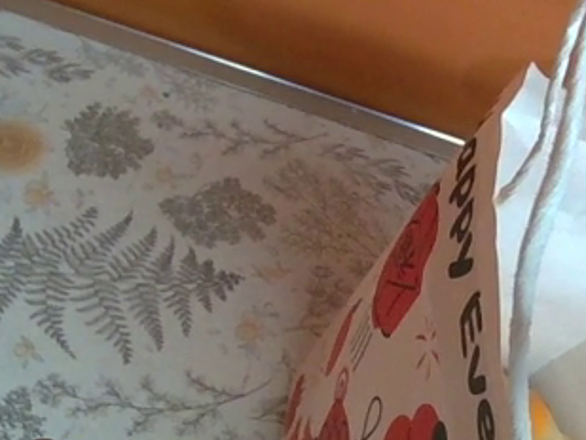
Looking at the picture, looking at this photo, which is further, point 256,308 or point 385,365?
point 256,308

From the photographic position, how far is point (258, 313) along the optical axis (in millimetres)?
459

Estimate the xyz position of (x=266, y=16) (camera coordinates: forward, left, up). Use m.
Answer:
(0.560, 0.019, 0.153)

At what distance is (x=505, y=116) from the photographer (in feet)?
0.71

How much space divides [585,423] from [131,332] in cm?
25.0

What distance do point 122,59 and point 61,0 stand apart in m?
0.09

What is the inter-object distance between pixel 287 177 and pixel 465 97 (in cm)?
16.9

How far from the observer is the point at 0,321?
0.42 meters

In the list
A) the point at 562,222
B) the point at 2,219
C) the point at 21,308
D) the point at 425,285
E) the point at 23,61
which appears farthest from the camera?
the point at 23,61

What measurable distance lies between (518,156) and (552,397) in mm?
187

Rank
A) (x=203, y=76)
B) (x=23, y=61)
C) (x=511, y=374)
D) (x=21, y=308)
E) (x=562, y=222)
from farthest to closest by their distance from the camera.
(x=203, y=76), (x=23, y=61), (x=21, y=308), (x=562, y=222), (x=511, y=374)

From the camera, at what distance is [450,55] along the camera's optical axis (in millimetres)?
556

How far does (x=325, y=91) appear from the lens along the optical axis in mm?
604

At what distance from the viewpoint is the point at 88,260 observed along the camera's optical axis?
45.1 cm

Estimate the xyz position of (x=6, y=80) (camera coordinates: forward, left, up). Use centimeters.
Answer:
(50.9, 18.9, 9.3)

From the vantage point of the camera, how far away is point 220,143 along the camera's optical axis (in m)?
0.52

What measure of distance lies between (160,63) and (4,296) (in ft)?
0.70

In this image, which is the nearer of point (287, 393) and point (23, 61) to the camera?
point (287, 393)

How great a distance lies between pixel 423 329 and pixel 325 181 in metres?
0.30

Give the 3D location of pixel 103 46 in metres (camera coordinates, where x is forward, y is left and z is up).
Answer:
(0.548, 0.136, 0.126)

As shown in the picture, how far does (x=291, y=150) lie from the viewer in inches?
21.11

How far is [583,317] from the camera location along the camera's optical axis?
13.05 inches

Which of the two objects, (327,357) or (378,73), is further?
(378,73)
